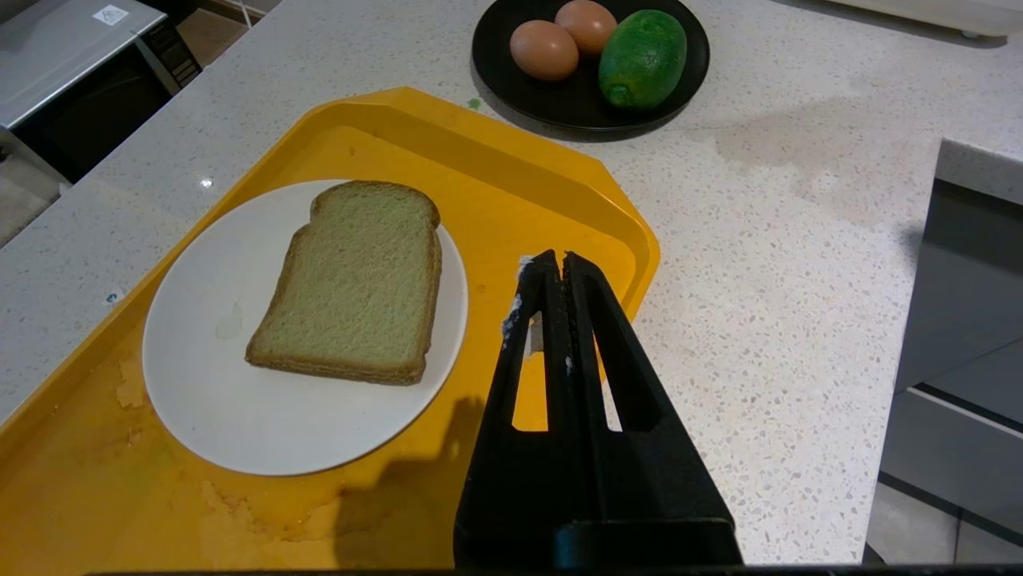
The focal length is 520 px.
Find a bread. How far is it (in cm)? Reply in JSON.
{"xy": [346, 325], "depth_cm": 32.1}
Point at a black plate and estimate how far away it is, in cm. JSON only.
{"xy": [566, 102], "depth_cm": 43.0}
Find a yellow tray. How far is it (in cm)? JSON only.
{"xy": [115, 502], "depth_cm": 29.7}
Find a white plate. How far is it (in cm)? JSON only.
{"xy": [272, 422], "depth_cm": 30.6}
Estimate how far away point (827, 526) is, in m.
0.289
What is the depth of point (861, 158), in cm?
40.8
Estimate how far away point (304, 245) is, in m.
0.344
